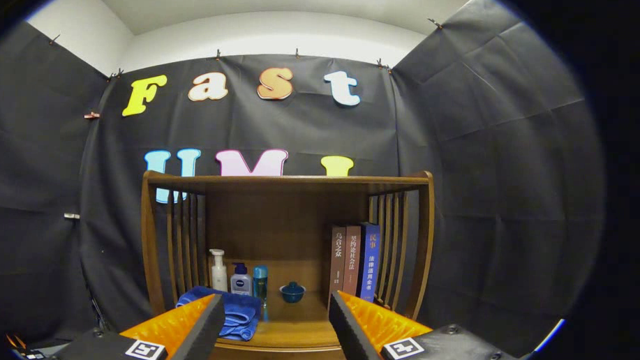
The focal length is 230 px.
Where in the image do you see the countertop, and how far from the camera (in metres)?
(289, 334), 0.387 metres

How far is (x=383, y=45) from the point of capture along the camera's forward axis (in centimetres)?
166.6

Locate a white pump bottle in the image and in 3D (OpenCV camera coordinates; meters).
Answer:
[218, 271], at (-0.272, 0.288, 0.533)

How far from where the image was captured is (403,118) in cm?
132.8

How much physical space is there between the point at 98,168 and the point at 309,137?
4.162ft

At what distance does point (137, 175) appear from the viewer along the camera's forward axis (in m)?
0.934

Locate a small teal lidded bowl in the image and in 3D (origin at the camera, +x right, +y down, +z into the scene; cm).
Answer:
[292, 292], at (-6.6, 35.7, 55.9)

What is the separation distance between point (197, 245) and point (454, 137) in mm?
1210

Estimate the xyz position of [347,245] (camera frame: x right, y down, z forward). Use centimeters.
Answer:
(7.6, 19.0, 56.1)

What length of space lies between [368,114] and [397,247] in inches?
40.02

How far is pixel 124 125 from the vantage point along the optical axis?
955 millimetres

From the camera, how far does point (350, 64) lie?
56.76 inches

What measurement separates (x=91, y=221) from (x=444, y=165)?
1.927 m

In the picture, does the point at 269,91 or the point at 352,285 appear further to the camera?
the point at 269,91

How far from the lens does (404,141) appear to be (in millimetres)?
1283

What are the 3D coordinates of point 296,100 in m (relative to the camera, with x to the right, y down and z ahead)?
(-0.121, -0.536, 1.269)

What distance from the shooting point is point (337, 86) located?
1.357 meters

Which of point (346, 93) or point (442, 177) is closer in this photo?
point (442, 177)

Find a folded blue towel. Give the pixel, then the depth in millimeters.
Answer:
[230,310], 385 millimeters

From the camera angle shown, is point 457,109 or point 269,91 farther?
point 269,91

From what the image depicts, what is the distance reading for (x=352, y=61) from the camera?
1454mm
